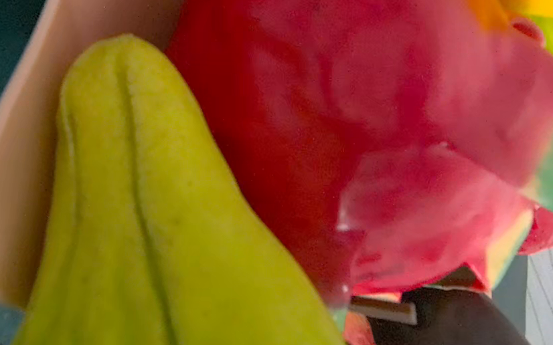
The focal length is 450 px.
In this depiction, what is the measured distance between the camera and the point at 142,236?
6.8 centimetres

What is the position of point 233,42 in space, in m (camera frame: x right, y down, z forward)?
(-0.009, -0.025, 0.090)

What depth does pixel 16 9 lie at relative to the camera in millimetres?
114

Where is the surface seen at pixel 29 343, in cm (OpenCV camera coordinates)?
(-3.9, 2.6, 6.7)

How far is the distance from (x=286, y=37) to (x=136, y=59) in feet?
0.102

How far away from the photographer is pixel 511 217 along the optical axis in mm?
121

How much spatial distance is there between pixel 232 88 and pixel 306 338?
1.76 inches

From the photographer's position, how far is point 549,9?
133 millimetres

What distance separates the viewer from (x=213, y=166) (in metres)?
0.075

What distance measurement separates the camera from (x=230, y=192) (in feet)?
0.248

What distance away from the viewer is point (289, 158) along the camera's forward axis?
0.302 feet

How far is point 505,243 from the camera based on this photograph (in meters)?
0.131

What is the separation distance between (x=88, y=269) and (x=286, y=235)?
0.044m

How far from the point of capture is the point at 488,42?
9.6 centimetres

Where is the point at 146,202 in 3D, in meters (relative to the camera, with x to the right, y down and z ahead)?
(-0.021, 0.004, 0.068)

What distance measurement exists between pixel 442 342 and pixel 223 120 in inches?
5.10

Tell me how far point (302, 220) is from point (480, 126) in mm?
36

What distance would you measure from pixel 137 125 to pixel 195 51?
33 millimetres
